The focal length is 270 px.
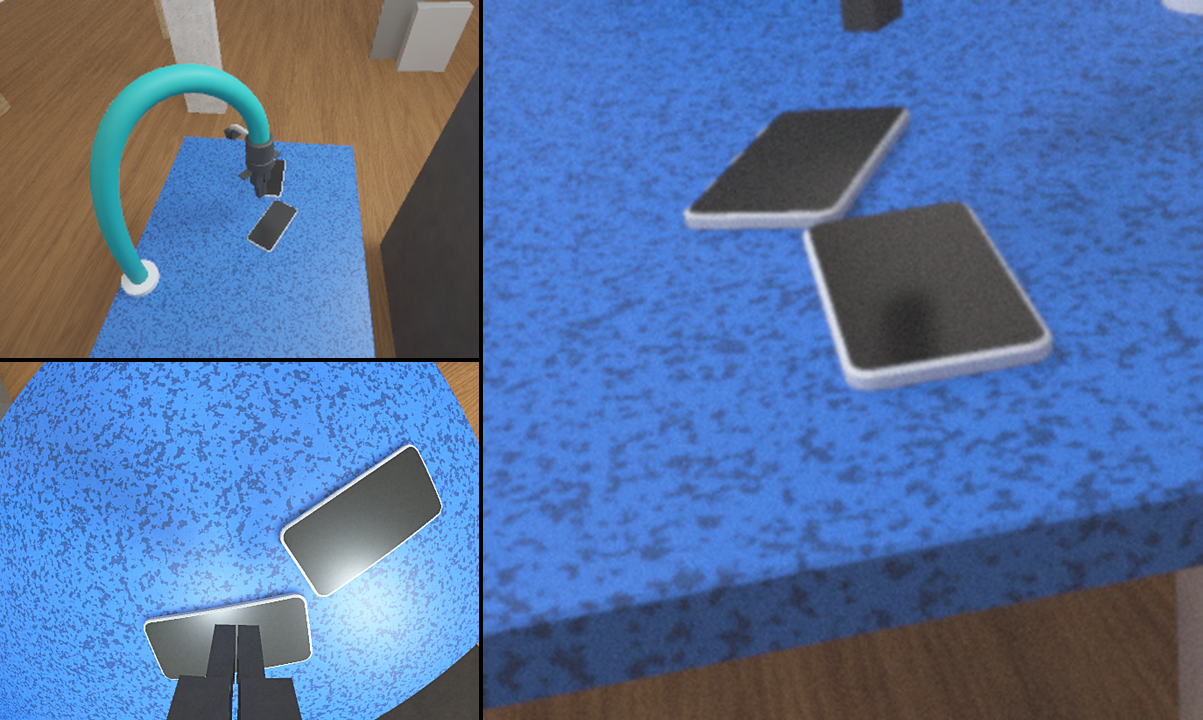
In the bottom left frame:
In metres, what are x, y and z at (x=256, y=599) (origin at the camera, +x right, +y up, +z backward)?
(0.015, -0.053, -0.240)

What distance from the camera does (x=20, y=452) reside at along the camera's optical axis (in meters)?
0.214

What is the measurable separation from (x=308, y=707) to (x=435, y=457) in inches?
12.20

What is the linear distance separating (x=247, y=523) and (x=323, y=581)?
0.275 feet

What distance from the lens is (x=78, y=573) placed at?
241 millimetres

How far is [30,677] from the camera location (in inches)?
11.10

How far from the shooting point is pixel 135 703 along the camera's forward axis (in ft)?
0.910

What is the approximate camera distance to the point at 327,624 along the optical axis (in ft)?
0.803

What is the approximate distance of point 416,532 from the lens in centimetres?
21.5

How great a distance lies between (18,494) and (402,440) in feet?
1.301

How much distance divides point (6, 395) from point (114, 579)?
4.088 feet

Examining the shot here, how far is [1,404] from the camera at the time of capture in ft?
2.309

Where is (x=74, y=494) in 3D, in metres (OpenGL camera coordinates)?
(-0.159, 0.048, -0.224)

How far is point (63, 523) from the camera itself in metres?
0.230

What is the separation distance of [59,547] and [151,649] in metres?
0.146

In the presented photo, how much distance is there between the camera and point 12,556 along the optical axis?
9.45 inches

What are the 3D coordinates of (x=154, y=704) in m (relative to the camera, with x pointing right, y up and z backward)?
(-0.106, -0.201, -0.276)
